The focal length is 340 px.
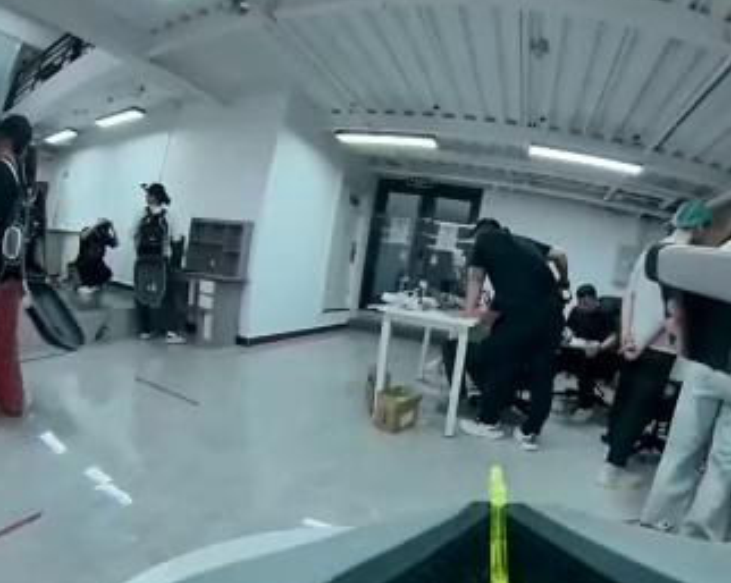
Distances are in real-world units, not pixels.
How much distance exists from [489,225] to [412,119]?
2.444 metres

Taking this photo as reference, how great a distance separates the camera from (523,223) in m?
4.226

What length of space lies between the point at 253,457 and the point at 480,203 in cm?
403.0

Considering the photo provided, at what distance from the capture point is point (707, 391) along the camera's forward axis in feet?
2.719

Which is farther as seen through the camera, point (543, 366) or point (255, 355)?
point (255, 355)

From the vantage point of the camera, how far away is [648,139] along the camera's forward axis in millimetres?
2735

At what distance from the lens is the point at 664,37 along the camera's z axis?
1.500 metres

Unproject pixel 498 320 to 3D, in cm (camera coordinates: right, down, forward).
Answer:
(87.3, 18.9, 217.4)

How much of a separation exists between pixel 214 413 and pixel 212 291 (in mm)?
1721

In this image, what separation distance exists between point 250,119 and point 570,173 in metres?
3.872

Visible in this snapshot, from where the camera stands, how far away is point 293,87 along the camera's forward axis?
3809mm

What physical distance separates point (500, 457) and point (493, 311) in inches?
39.42

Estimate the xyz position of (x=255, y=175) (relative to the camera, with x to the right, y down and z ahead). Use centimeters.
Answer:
(-123.0, -124.8, 390.7)

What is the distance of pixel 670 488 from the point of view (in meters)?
0.912

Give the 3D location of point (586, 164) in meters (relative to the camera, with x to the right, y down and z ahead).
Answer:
(2.617, -1.714, 3.606)

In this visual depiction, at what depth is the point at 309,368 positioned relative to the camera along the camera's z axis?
11.102 feet

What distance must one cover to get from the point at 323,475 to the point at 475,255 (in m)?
1.587

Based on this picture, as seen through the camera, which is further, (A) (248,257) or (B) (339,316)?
(B) (339,316)

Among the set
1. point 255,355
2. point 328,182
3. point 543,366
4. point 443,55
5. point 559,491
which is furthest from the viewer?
point 328,182

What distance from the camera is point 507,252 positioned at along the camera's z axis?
80.59 inches

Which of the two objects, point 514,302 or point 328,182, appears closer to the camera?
point 514,302

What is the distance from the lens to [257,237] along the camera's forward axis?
152.81 inches

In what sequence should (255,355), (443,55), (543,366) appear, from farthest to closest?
(255,355), (443,55), (543,366)
